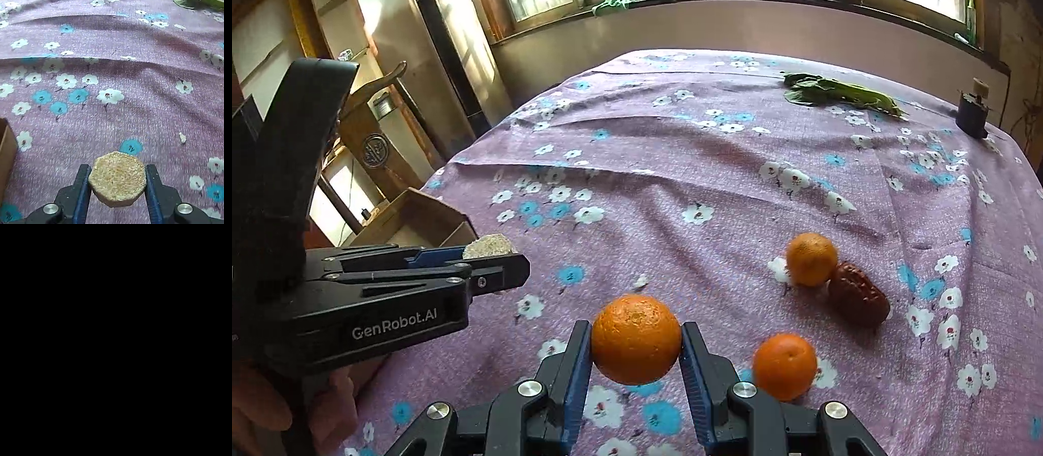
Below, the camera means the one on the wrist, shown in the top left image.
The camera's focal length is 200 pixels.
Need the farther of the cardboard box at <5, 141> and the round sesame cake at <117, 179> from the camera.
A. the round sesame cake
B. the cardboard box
B
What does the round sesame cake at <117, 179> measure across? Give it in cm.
3.0 centimetres
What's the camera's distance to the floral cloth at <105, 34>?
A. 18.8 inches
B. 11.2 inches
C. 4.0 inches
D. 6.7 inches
B
